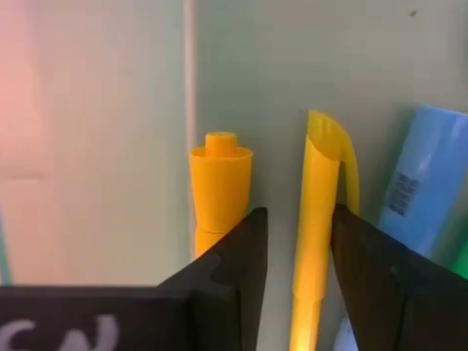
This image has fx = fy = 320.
### So that the arms' paths don't cross, which object should the right-hand arm in the image handle, the yellow highlighter at 317,214 or the orange marker at 220,181?
the yellow highlighter

### If the frame were rotated by two half-turns, where would the yellow highlighter at 317,214 sit relative to the orange marker at 220,181, right or left?
right

